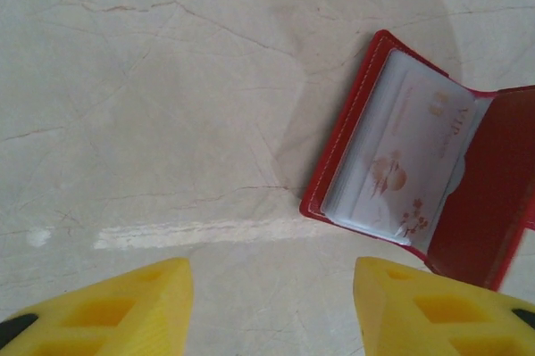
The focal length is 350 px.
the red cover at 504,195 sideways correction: Right: 103 mm.
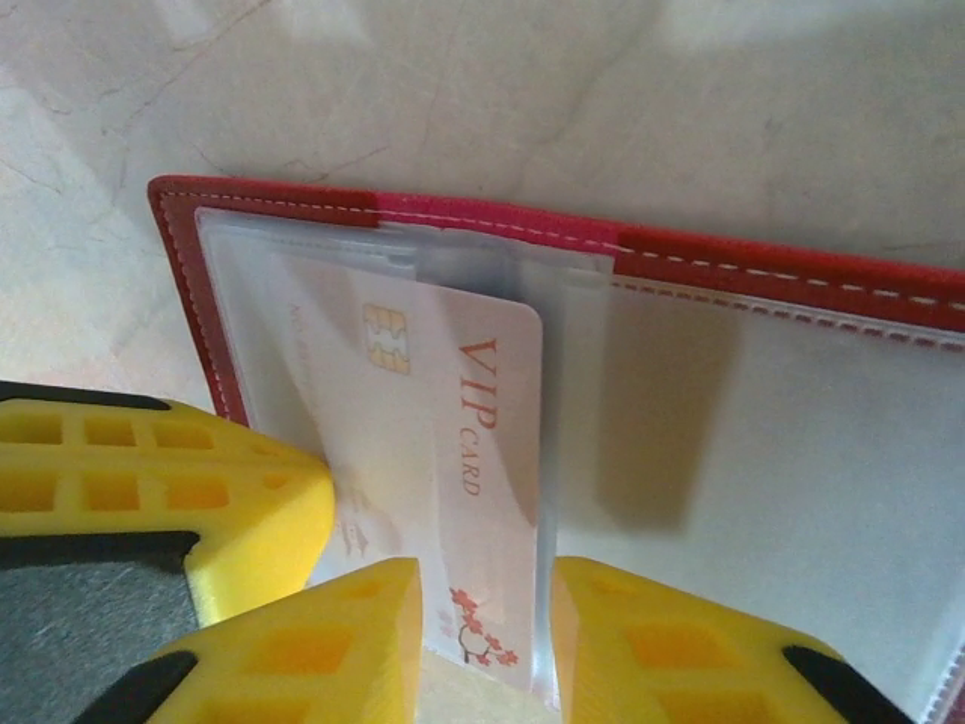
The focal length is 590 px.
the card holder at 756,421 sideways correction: Right: 34 mm.
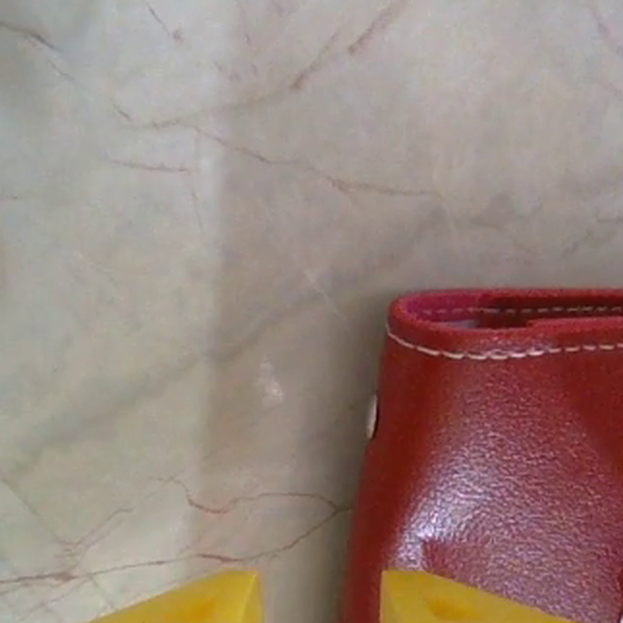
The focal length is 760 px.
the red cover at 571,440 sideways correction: Right: 35 mm.
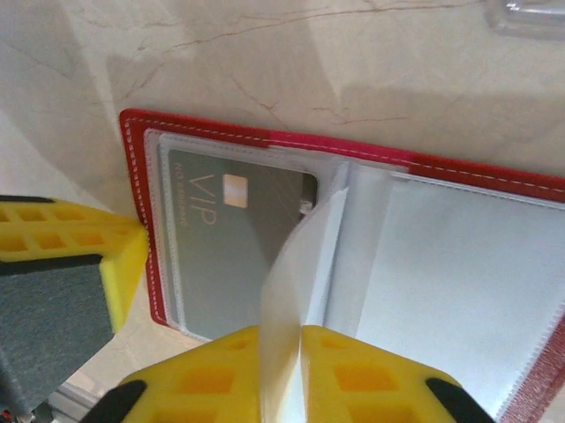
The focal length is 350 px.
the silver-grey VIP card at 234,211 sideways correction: Left: 17 mm.
